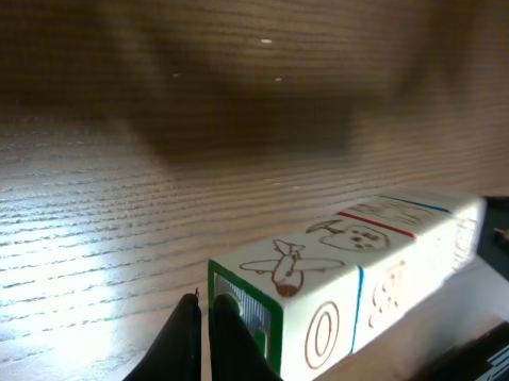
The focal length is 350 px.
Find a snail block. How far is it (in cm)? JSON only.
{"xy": [323, 283], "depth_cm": 8.3}
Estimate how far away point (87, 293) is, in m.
0.148
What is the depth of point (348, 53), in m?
0.173
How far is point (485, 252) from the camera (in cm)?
14.8
